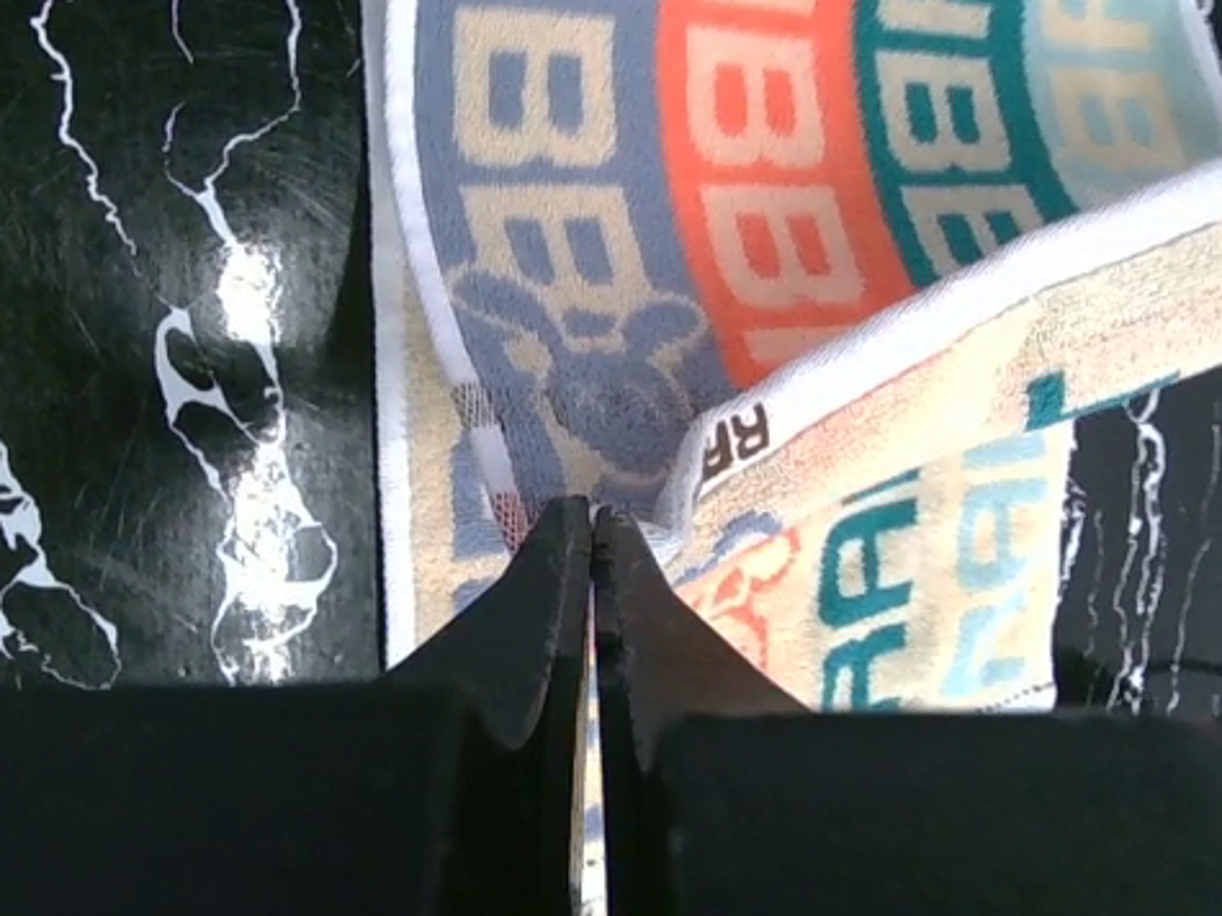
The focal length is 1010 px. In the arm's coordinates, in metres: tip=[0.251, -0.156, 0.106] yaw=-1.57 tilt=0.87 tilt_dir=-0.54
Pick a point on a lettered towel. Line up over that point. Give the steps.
Lettered towel: pixel (778, 129)
Where the gripper would land: (380, 426)
Offset right in the image ~ 0.099 m
Offset up in the image ~ 0.071 m
Image right, in the arm's axes = (cos(yaw), sin(yaw)) = (cos(-1.57), sin(-1.57)) = (0.001, -1.000)
Image up, in the arm's axes = (-sin(yaw), cos(yaw)) = (1.000, 0.001)
Move = offset right * image right + offset up * image up = 0.099 * (0.001, -1.000) + 0.071 * (1.000, 0.001) = (0.071, -0.099) m
Goal = tip + move = (0.251, -0.156) + (0.071, -0.099) = (0.322, -0.255) m
Length of the move = sqrt(0.071**2 + (-0.099)**2) = 0.122 m
Already lined up (within 0.02 m)? 0.122 >= 0.02, so no
